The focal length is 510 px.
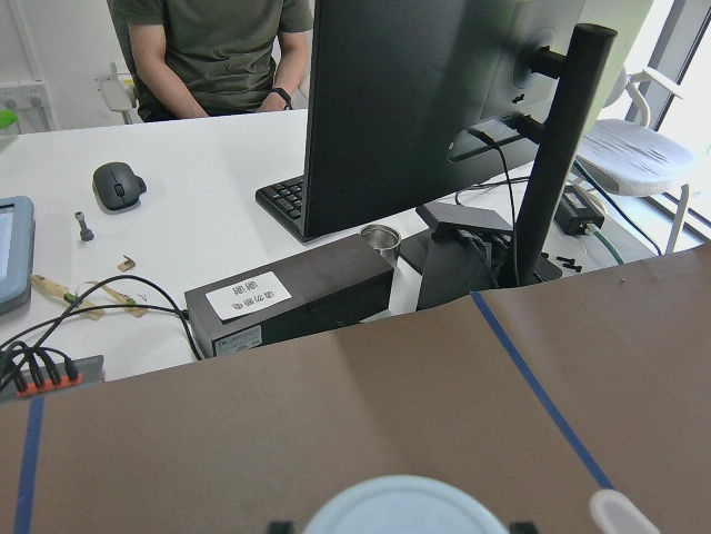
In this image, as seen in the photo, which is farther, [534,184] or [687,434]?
[534,184]

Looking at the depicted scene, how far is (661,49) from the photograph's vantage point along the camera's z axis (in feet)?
6.70

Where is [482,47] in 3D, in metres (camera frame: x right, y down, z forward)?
(0.121, -0.209, 0.493)

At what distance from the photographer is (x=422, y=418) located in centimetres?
41.5

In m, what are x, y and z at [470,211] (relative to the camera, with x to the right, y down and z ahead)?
(0.164, -0.077, 0.741)

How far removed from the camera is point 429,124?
517 millimetres

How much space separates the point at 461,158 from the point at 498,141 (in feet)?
0.20

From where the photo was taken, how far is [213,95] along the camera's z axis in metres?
1.37

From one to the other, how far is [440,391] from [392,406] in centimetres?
4.5

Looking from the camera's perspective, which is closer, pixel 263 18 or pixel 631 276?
pixel 631 276

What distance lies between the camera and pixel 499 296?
52.6cm

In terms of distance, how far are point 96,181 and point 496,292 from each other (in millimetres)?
610

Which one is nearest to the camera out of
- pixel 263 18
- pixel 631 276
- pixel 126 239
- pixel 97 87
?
pixel 631 276

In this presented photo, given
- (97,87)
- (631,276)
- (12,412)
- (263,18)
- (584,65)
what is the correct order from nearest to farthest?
(12,412), (584,65), (631,276), (263,18), (97,87)

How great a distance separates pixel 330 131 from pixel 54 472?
1.111 ft

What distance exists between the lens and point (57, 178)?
82.0 centimetres

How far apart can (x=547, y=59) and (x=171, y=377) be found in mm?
477

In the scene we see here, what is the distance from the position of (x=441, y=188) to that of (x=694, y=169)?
148.9 centimetres

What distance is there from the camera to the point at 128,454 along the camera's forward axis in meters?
0.38

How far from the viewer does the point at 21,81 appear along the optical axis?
1909mm

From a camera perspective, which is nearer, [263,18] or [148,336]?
[148,336]

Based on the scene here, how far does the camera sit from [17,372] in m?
0.47

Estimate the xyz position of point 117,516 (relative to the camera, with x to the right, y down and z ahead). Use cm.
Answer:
(-16.0, 16.8, 34.3)
